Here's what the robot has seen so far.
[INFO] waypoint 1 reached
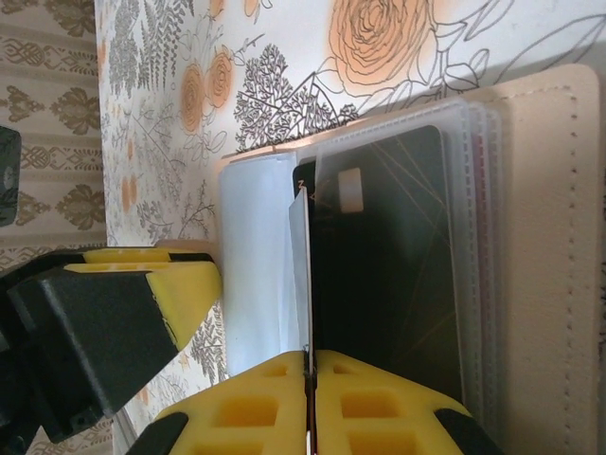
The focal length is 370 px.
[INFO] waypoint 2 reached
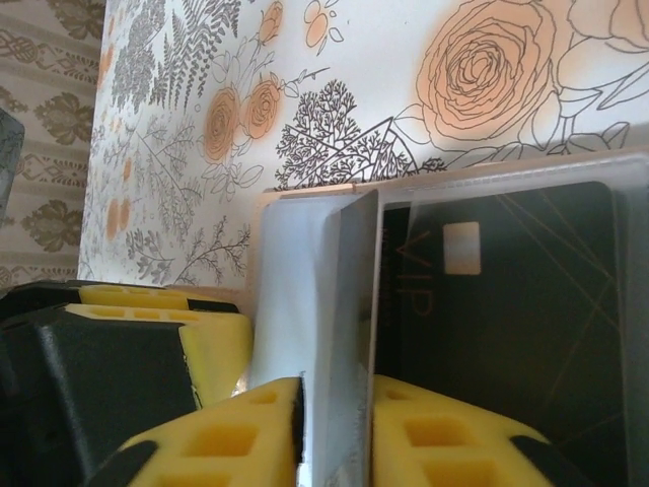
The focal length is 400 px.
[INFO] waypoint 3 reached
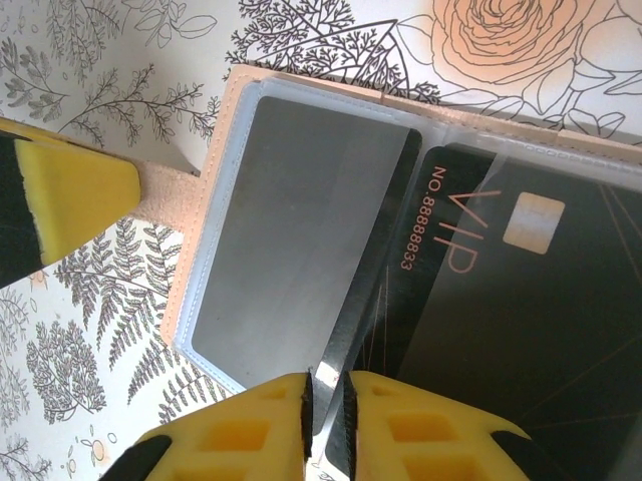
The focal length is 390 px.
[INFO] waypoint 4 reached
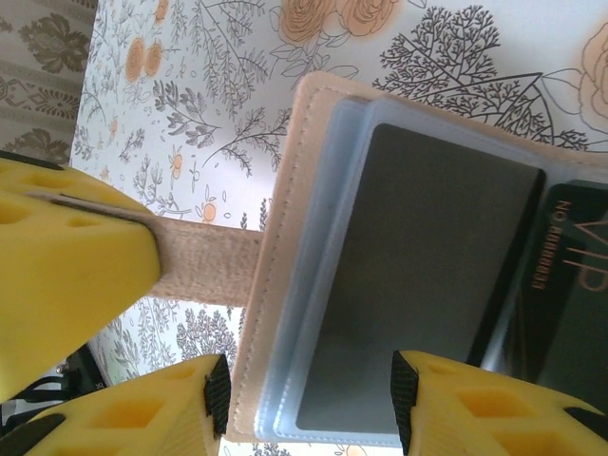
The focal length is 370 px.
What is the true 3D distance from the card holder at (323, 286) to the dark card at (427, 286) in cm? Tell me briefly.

Roughly 2.9cm.

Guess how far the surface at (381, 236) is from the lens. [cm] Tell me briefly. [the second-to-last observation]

9.9cm or so.

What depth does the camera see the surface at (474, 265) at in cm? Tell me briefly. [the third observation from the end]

Estimated at 8.8cm.

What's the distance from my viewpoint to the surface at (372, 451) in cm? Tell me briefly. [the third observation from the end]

7.2cm or so.

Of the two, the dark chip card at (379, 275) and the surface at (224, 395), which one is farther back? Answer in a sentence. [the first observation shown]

The dark chip card at (379, 275) is the farther one.

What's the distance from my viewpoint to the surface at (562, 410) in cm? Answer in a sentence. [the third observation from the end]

It's 7.3cm away.

